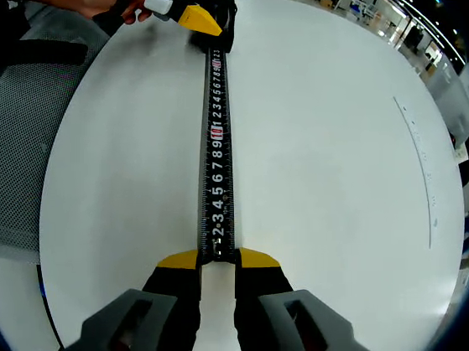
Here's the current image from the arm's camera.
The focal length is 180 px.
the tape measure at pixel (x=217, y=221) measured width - 2.3 centimetres
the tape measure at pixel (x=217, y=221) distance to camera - 11.5 centimetres
